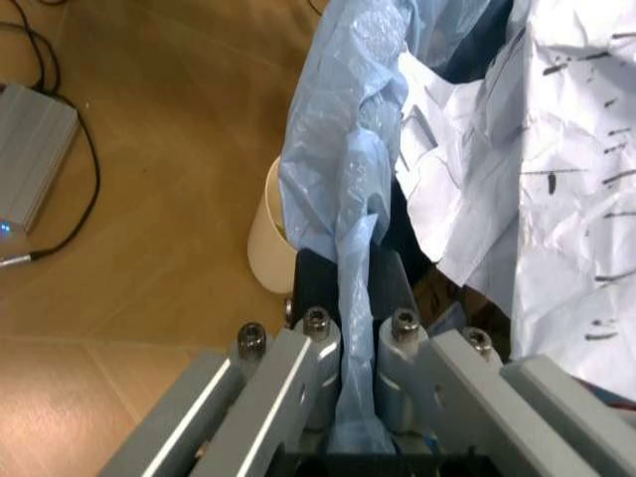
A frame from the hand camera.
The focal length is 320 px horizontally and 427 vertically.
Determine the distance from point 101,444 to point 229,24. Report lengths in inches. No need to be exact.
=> 40
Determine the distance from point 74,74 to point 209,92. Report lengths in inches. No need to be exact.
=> 14
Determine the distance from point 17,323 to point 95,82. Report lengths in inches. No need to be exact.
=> 20
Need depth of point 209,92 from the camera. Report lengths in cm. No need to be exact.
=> 101
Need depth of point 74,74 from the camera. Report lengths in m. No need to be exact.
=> 0.84
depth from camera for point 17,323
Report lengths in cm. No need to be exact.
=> 64
